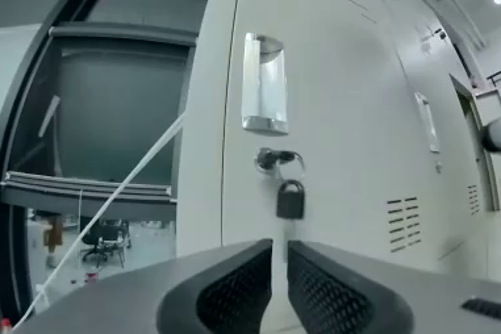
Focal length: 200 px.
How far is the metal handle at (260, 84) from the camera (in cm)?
19.1
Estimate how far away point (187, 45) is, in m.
0.910
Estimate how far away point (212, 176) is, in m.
0.137
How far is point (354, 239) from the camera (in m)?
0.173
